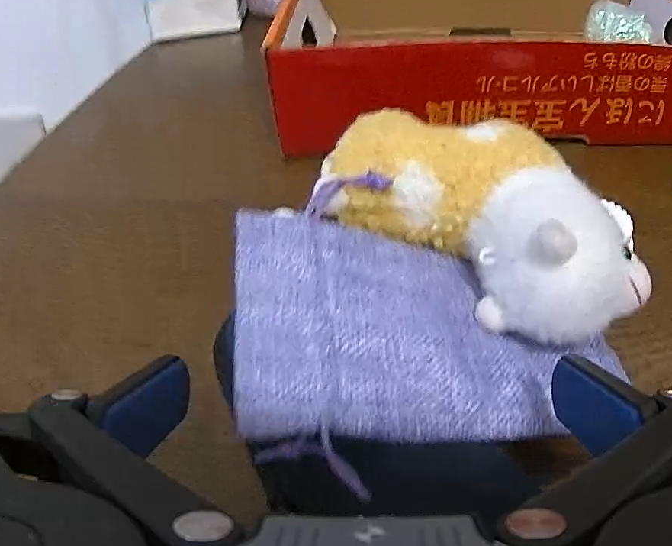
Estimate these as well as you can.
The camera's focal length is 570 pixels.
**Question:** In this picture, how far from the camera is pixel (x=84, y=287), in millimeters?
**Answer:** 270 millimeters

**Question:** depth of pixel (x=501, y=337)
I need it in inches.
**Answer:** 7.5 inches

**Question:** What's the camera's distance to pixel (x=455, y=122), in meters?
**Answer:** 0.317 meters

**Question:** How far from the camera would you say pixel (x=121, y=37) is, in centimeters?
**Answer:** 74.8 centimeters

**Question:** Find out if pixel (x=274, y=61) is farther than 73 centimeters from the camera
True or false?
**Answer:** false

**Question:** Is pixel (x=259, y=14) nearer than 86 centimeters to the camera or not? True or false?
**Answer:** true

